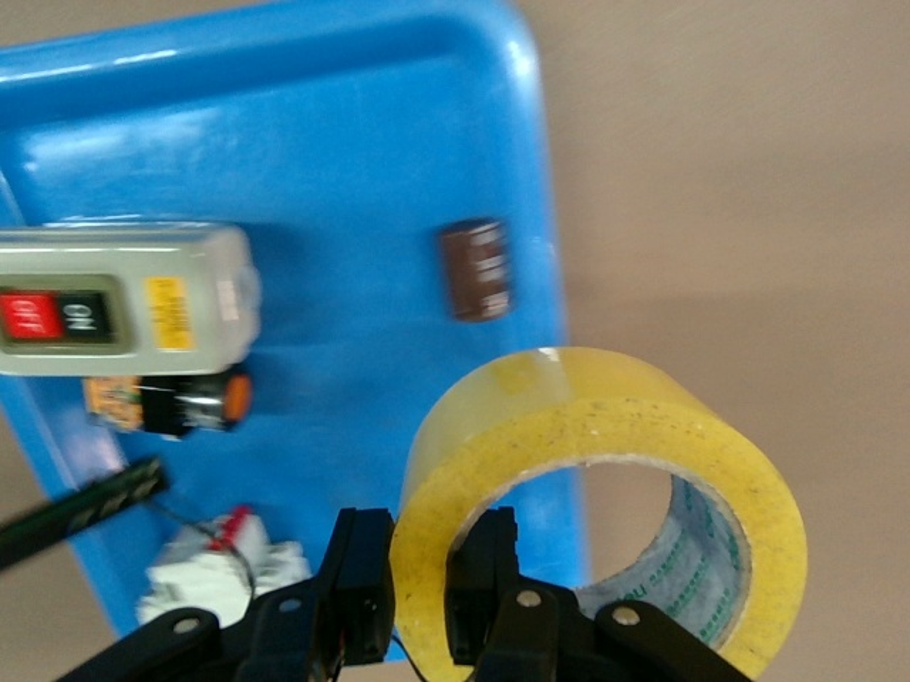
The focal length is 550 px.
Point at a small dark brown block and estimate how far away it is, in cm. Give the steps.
Position in the image: (474, 267)
Endpoints: (469, 221), (485, 321)
Size in pixels = sqrt((485 - 469)^2 + (321 - 221)^2) = 101 px
Actual size ≈ 4.4 cm
Depth = focal length * actual size / size in pixels = 550 * 4.4 / 101 = 24.0 cm
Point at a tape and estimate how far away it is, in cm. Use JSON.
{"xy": [603, 476], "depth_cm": 31.0}
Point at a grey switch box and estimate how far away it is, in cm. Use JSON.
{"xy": [121, 301], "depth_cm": 21.3}
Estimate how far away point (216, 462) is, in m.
0.302
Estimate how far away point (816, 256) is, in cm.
26.7
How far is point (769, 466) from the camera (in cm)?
11.8
